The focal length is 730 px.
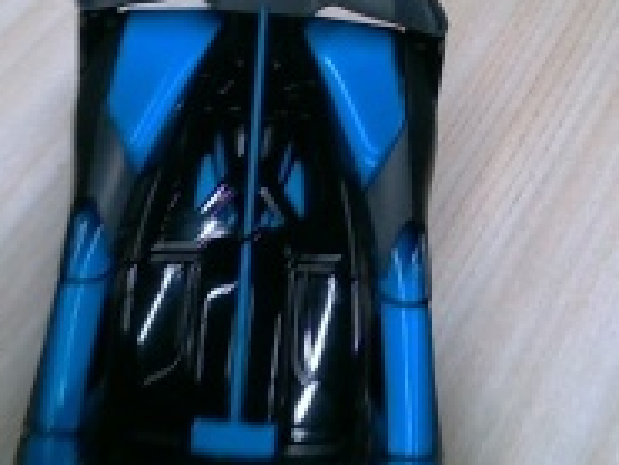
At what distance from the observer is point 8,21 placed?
0.164 metres

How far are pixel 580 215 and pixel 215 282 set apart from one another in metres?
0.089

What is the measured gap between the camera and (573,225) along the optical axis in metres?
0.161

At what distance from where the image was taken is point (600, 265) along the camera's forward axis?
0.158m

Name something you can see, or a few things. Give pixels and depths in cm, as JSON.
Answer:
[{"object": "car", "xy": [245, 309], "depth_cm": 11.1}]

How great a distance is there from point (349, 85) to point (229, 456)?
0.202 feet

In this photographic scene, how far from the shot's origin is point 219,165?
0.386 feet

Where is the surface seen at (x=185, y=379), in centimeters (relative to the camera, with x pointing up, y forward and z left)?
(-2.1, 10.8, 1.8)

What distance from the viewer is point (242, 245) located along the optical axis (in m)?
0.114

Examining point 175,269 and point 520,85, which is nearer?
point 175,269

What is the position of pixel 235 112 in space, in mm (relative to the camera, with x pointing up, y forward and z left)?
(20, 120, 12)

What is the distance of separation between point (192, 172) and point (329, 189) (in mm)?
22

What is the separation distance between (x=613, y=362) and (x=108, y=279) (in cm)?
10.2

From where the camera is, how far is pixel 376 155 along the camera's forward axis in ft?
0.387

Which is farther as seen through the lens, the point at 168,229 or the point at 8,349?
the point at 8,349

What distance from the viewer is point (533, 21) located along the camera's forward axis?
0.592 feet

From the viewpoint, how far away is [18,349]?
0.452 ft

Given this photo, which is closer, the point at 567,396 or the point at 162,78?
the point at 162,78
